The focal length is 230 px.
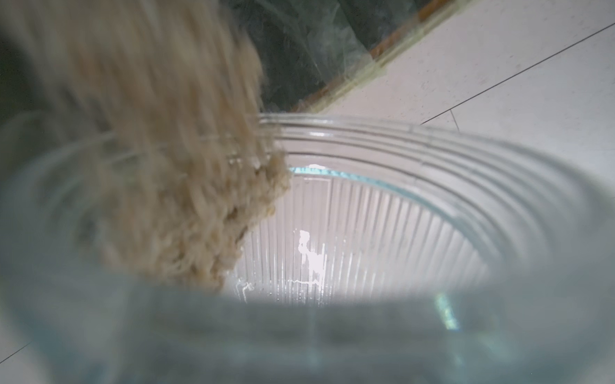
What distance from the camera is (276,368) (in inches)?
2.69

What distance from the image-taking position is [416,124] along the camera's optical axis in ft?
0.95

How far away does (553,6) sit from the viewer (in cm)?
21.3

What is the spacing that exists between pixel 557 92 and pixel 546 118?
0.076ft

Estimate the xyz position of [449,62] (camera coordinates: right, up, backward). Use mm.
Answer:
(144, 122, -256)

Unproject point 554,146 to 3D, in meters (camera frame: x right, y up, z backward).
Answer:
(0.251, 0.042, -0.259)

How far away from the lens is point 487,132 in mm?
277

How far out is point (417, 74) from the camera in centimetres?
27.3

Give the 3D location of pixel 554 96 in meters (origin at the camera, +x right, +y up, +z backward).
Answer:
(0.231, 0.083, -0.241)

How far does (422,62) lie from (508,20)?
6.7 centimetres

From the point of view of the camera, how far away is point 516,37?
0.752 ft

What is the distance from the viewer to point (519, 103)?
254 millimetres

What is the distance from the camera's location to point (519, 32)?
0.744 ft

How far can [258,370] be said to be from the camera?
0.13 metres

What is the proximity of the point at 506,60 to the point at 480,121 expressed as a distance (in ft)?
0.18

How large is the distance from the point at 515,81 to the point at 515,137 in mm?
55
